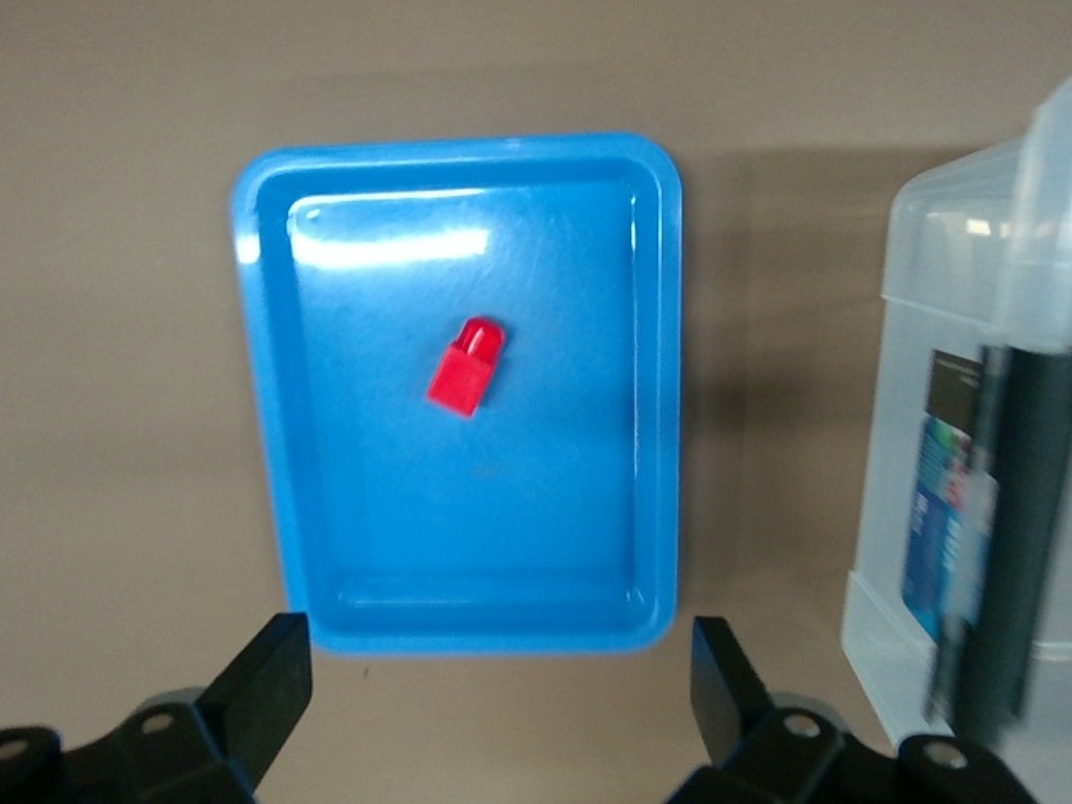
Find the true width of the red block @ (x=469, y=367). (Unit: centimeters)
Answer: It's about 3.3 cm across.
